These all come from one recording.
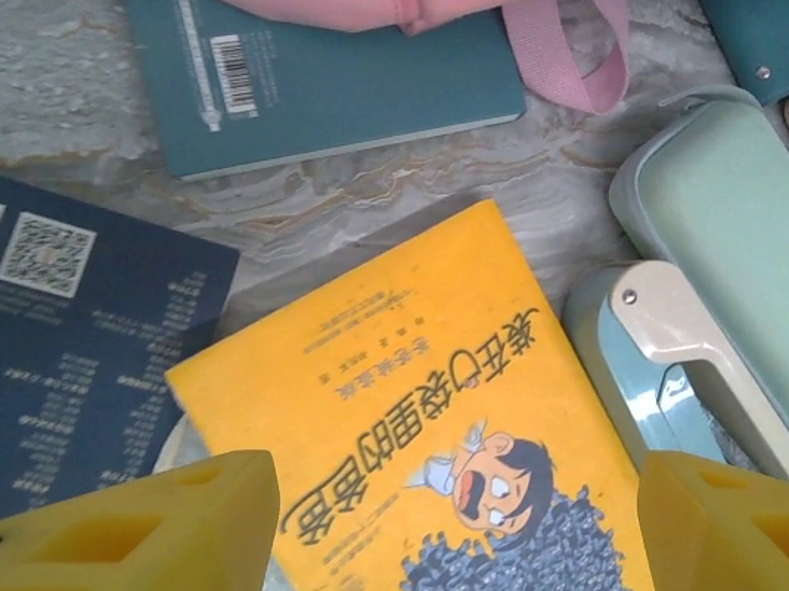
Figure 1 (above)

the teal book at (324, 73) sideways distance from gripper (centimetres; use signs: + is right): -5.3
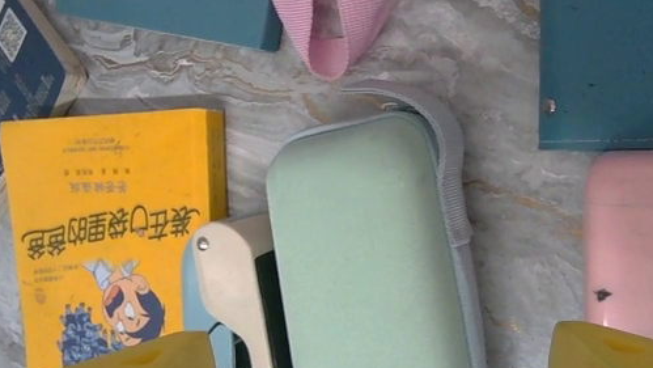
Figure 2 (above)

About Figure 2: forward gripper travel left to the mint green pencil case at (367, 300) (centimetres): 7.2
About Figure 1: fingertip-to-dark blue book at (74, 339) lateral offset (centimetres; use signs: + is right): -13.5
